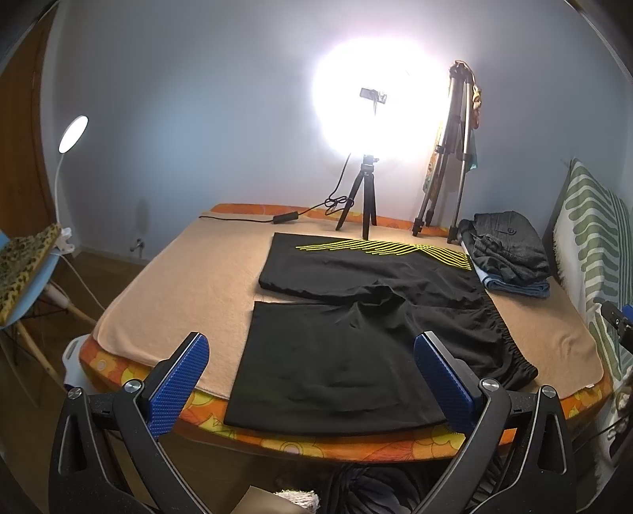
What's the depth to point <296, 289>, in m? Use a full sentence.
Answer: Point <296, 289> is at a depth of 0.408 meters.
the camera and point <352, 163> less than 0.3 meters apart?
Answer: No.
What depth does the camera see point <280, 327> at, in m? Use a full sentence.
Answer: The depth of point <280, 327> is 0.347 meters.
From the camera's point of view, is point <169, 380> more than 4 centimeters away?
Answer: Yes.
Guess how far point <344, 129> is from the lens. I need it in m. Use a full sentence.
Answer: Looking through the camera, point <344, 129> is about 0.591 meters away.
